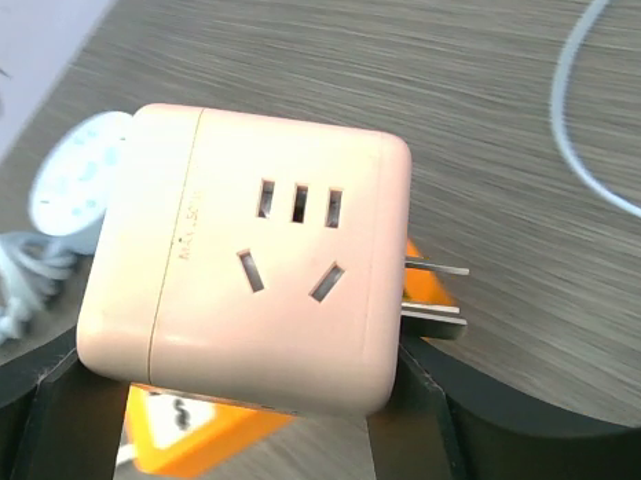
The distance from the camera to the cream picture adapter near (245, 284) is 9 cm.
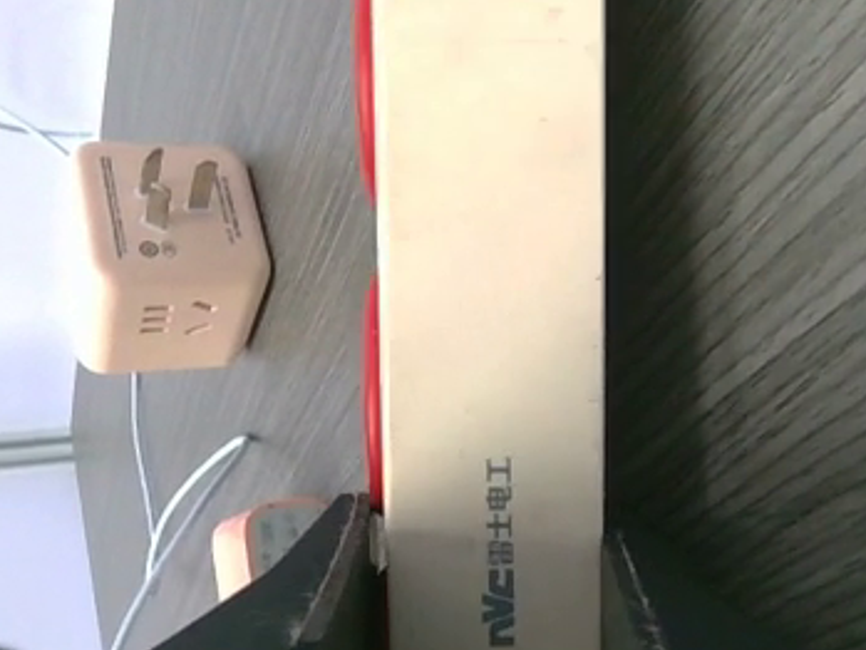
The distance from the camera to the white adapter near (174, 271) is 30 cm.
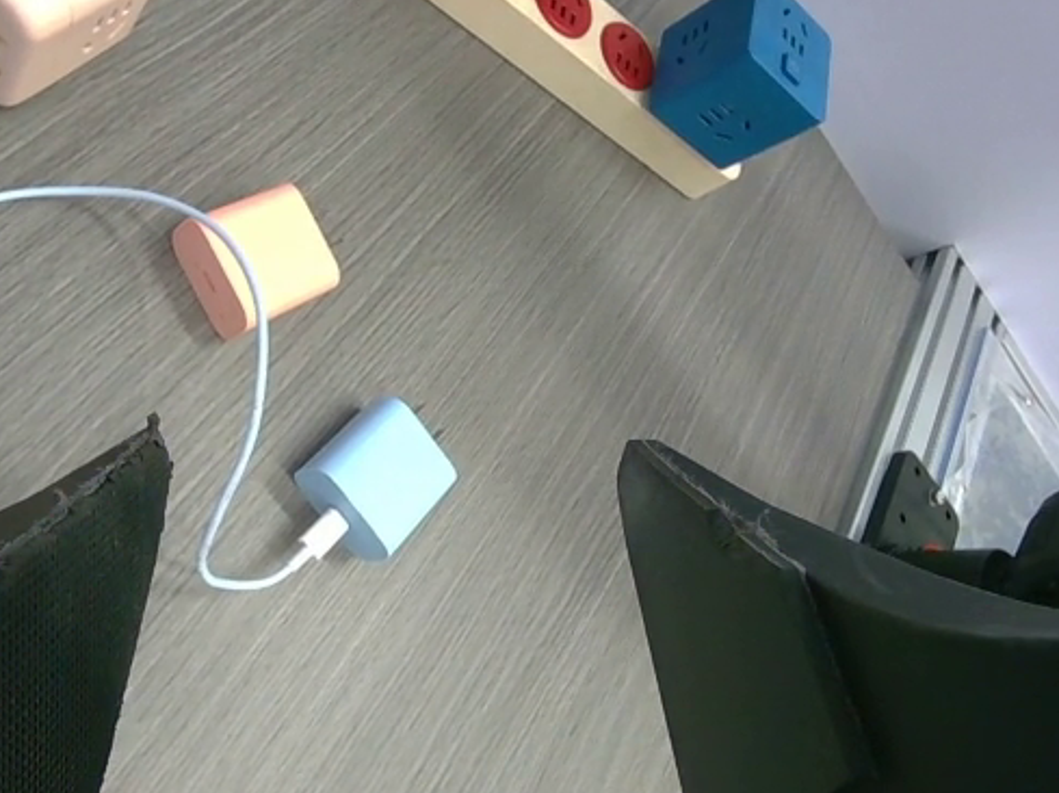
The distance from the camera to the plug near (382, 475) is 30 cm.
